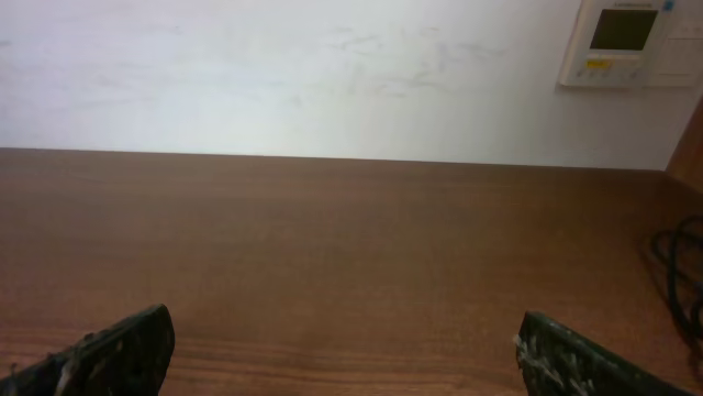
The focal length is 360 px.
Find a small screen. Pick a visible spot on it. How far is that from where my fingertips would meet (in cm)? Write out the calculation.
Where the fingertips would meet: pixel (347, 328), depth ~ 9.5 cm
Small screen: pixel (626, 39), depth ~ 52.4 cm
Forward = object depth - fingertip depth = 52.4 - 9.5 = 42.9 cm
Right of the fingertips ~ 41.3 cm
Down from the fingertips ~ -26.9 cm
Distance = sqrt(forward**2 + right**2 + down**2) = sqrt(42.9**2 + 41.3**2 + (-26.9)**2) = 65.3 cm
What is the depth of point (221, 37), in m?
0.54
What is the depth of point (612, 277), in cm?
37.7
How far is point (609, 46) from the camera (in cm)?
53.1
